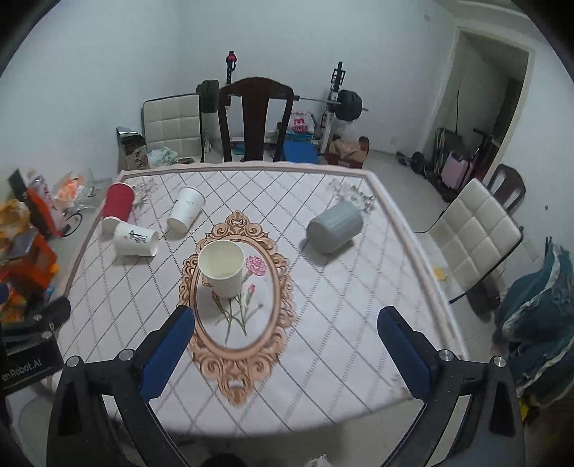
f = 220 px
Q1. To bring the grey cup seen at column 333, row 227 to the white paper cup seen at column 134, row 240, is the motion to the right or to the left in the image?
(A) left (B) right
A1. (A) left

Q2. Left or right: which way does the red cup seen at column 120, row 197 travel to reach the grey cup seen at column 333, row 227 in this shot?
(A) left (B) right
A2. (B) right

Q3. Is the grey cup seen at column 333, row 227 wider than a width of 200 mm?
(A) Yes (B) No
A3. (B) No

